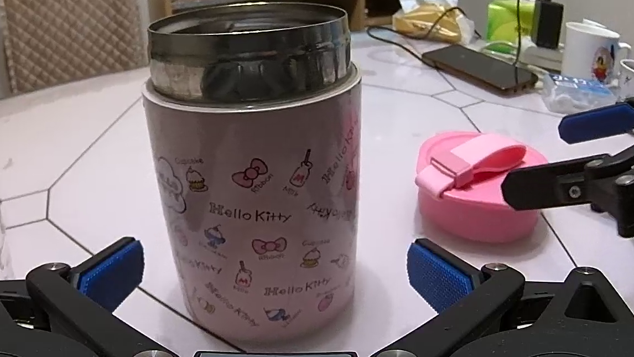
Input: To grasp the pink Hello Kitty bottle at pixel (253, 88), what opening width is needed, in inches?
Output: 2.9 in
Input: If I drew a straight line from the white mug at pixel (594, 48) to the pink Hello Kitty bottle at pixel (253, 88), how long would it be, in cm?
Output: 48.0 cm
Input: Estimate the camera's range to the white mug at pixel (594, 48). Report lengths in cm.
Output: 38.4 cm
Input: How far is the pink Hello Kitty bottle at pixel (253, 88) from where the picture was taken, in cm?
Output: 12.4 cm
